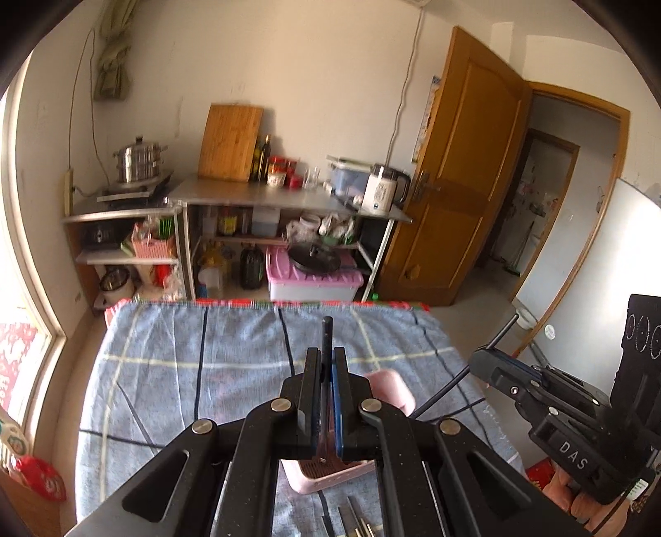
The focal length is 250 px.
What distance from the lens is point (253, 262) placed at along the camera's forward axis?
153.8 centimetres

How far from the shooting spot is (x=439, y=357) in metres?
0.528

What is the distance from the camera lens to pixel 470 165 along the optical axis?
1.214 metres

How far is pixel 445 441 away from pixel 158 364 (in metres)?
0.459

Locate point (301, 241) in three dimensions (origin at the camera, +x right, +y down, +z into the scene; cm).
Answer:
(-15.1, -27.3, 144.3)

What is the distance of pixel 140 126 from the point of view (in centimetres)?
93.4

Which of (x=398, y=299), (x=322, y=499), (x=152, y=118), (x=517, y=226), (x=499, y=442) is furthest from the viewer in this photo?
(x=517, y=226)

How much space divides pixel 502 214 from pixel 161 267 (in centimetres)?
359.2

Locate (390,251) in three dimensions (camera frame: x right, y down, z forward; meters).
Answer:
(0.380, -0.226, 1.494)

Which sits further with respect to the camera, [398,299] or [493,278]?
[493,278]

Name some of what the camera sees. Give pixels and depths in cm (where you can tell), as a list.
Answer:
- table (173, 372): 36.3 cm
- pink utensil caddy (326, 471)
- thin black chopstick (326, 337)

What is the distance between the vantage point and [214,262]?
139.3cm

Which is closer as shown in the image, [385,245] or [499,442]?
[499,442]

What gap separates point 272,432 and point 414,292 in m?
1.816

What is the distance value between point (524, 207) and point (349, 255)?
2993 mm

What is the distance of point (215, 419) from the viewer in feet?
1.046

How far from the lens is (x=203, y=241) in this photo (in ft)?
4.463

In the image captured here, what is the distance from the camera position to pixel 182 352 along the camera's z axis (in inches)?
15.70
